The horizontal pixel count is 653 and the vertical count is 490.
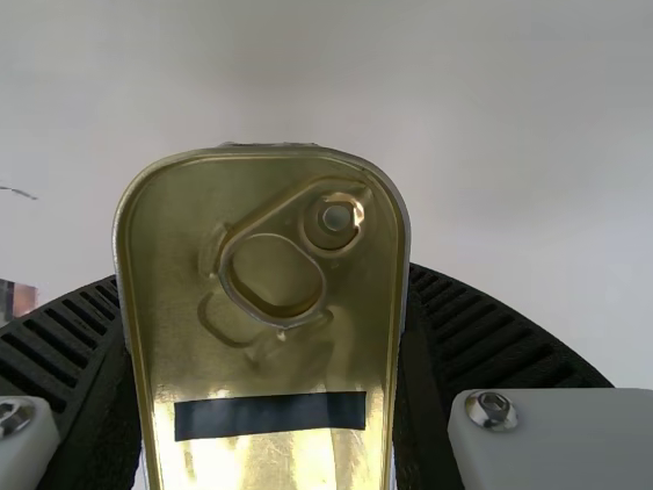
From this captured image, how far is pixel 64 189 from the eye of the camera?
264 mm

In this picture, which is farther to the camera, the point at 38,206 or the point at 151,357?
the point at 38,206

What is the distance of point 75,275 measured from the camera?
27.0 cm

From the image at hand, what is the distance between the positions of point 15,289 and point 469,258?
273 millimetres

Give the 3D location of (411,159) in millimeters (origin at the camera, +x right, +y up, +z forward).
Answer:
(45, 46, 247)

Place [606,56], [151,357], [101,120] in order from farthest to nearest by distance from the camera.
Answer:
[101,120] → [606,56] → [151,357]

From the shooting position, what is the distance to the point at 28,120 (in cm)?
26.0

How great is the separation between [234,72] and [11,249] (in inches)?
6.90

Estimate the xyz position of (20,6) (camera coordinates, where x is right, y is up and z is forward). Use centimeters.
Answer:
(-17.5, 13.7, 25.2)

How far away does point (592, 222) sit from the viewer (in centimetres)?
24.5

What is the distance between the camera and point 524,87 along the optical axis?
23.9 centimetres

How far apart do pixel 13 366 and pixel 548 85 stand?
0.255 meters

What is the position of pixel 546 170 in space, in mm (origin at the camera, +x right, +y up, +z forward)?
(116, 39, 243)

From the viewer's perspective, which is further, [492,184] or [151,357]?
[492,184]

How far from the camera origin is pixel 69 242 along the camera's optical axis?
0.268 meters

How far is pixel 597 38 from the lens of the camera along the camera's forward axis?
0.765 feet

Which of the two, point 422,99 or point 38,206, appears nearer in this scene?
point 422,99

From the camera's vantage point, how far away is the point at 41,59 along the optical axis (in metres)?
0.255

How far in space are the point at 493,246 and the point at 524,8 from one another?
12.3 centimetres

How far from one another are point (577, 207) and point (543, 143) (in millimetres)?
38

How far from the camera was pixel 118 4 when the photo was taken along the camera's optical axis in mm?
248

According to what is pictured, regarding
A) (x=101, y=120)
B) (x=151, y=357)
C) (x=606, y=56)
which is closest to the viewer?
(x=151, y=357)

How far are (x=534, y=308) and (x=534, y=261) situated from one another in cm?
2.6
